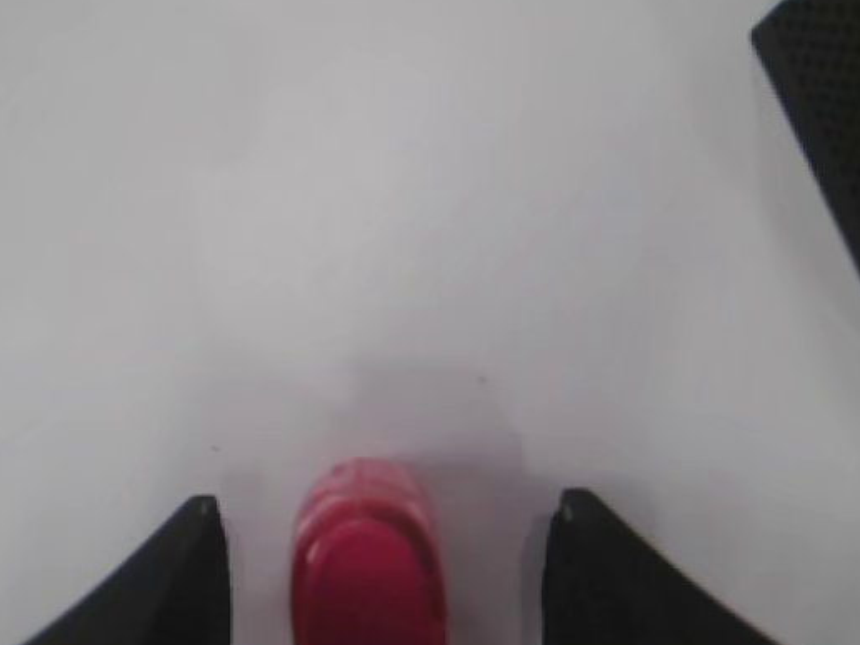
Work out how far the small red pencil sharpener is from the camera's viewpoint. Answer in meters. Roughly 0.101 m from the viewpoint.
